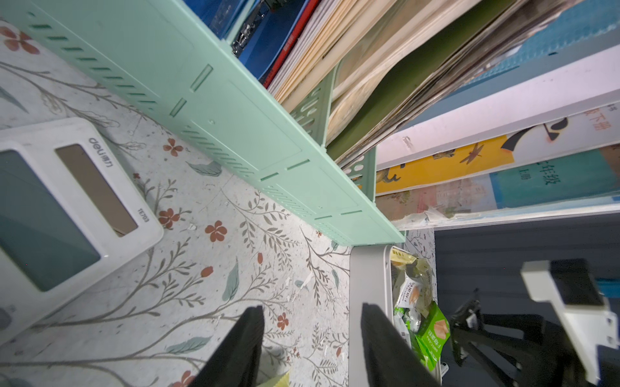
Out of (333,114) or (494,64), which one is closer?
(494,64)

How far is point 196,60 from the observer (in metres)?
0.111

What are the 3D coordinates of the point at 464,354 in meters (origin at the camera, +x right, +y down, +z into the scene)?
(0.198, 0.193, 0.277)

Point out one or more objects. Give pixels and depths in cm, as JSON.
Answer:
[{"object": "white calculator", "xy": [67, 201], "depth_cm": 10.9}]

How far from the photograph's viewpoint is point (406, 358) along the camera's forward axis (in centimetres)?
6.4

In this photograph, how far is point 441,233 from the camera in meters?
0.782

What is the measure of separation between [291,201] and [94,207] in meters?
0.144

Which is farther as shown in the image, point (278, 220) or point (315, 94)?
point (278, 220)

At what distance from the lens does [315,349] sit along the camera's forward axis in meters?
0.233

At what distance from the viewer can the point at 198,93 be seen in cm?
12.9

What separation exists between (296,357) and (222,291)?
10.5cm

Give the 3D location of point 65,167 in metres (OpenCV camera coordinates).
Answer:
(-0.124, -0.012, 0.111)

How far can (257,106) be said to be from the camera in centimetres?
13.0

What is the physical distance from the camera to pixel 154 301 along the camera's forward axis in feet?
0.455

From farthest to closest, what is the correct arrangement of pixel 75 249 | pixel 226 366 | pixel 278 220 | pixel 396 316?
1. pixel 396 316
2. pixel 278 220
3. pixel 75 249
4. pixel 226 366

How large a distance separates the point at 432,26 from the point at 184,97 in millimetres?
157

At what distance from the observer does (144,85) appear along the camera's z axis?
0.432 feet

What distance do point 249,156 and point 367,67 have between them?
4.30 inches
